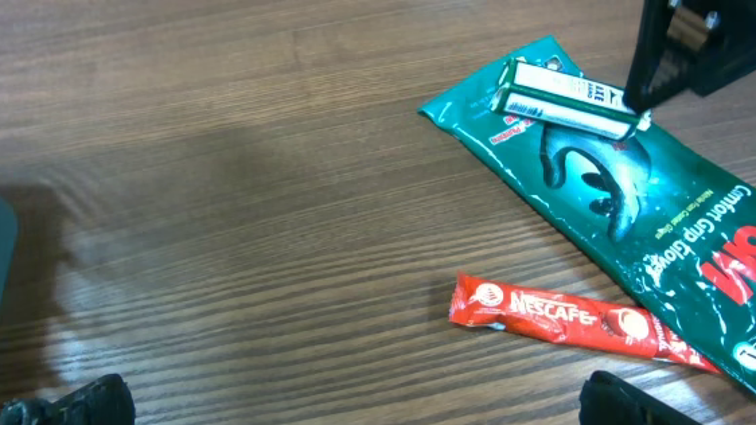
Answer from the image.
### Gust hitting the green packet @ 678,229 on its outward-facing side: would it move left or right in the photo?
left

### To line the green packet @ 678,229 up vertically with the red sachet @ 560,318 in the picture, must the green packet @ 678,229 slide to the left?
yes

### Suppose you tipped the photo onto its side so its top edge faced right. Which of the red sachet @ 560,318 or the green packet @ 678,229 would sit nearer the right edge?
the green packet

